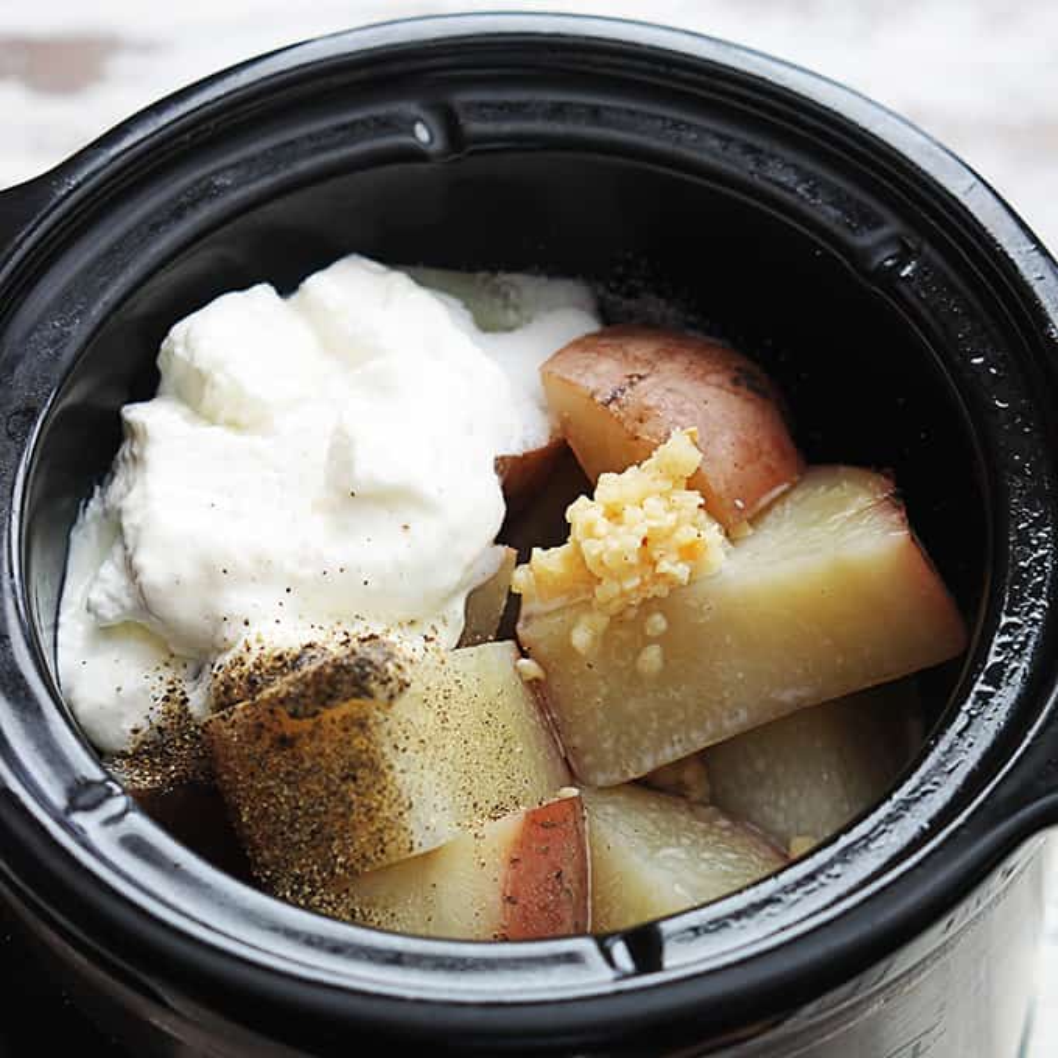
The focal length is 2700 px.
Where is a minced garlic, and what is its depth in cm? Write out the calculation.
Location: (630, 545)
Endpoints: (534, 601), (699, 461)
Size in the image = sqrt((699 - 534)^2 + (601 - 461)^2) = 216 px
True size ≈ 2.9 cm
Distance = focal length * true size / size in the image = 2700 * 2.9 / 216 = 36.2 cm
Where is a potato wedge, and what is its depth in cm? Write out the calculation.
Location: (752, 632)
Endpoints: (556, 722), (923, 554)
Size in the image = sqrt((923 - 556)^2 + (722 - 554)^2) = 404 px
True size ≈ 5.4 cm
Distance = focal length * true size / size in the image = 2700 * 5.4 / 404 = 36.1 cm
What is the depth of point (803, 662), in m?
0.36
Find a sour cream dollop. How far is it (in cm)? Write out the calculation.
Location: (305, 476)
Endpoints: (63, 672), (567, 280)
Size in the image = sqrt((567 - 63)^2 + (672 - 280)^2) = 638 px
True size ≈ 8.8 cm
Distance = focal length * true size / size in the image = 2700 * 8.8 / 638 = 37.2 cm
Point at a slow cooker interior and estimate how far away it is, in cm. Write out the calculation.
Location: (634, 276)
Endpoints: (128, 299), (937, 361)
Size in the image = sqrt((937 - 128)^2 + (361 - 299)^2) = 811 px
True size ≈ 12.1 cm
Distance = focal length * true size / size in the image = 2700 * 12.1 / 811 = 40.3 cm
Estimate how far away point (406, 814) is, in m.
0.34
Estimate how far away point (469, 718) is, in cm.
35.4
